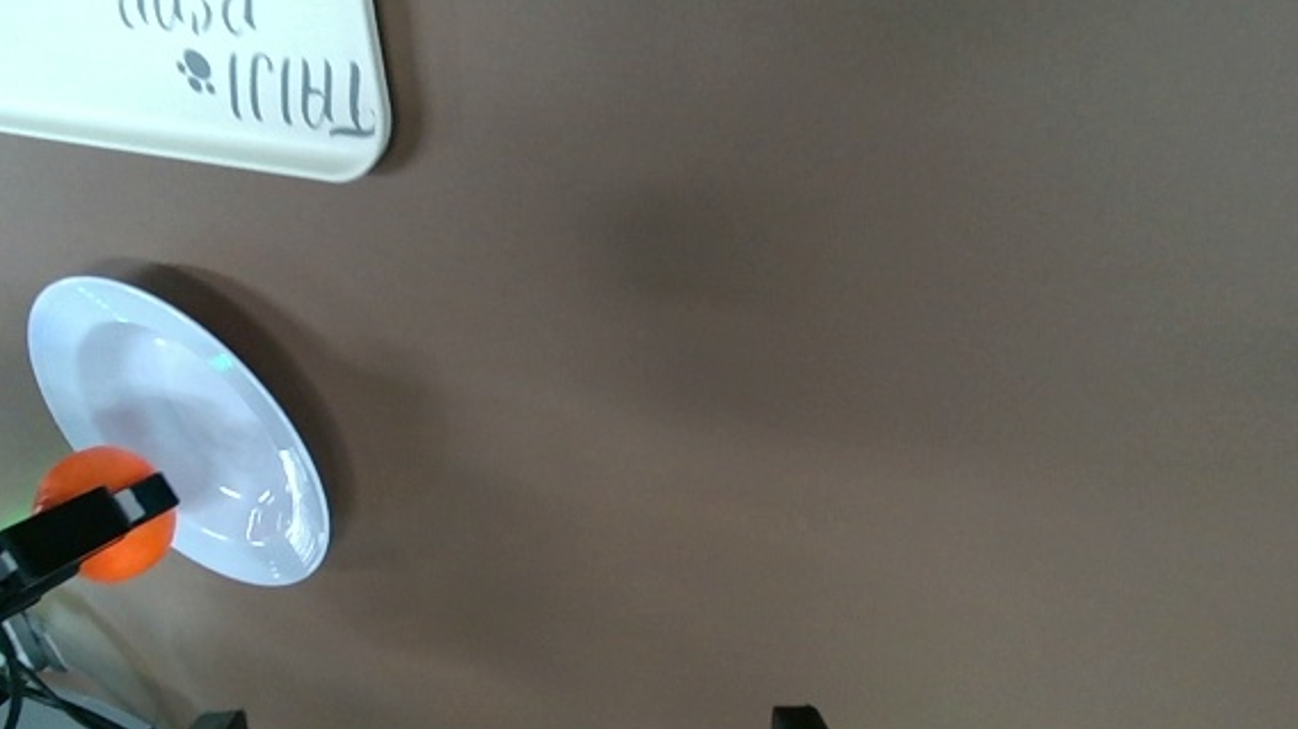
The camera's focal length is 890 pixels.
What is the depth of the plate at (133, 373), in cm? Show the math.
Real size ≈ 21.5 cm
Edge pixels: (44, 291), (319, 566)
Apparent size = √((319 - 44)² + (566 - 291)²) = 389 px
Distance from the camera = focal length × real size / apparent size = 890 × 21.5 / 389 = 49.2 cm
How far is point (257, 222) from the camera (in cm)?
43.1
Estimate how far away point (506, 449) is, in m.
0.441
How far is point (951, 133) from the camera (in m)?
0.270
